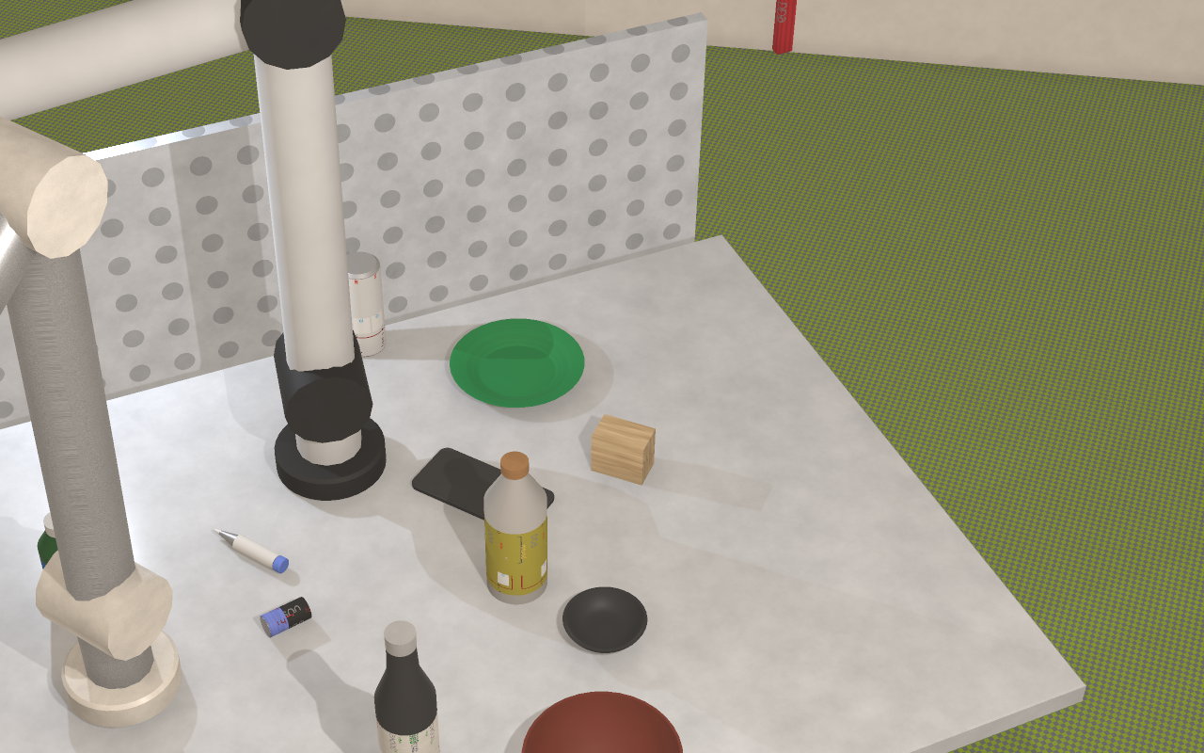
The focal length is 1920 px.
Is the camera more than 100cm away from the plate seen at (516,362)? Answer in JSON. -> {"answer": true}
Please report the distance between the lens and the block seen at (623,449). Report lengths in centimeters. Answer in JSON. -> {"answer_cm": 225}
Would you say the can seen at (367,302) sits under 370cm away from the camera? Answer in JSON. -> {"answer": true}
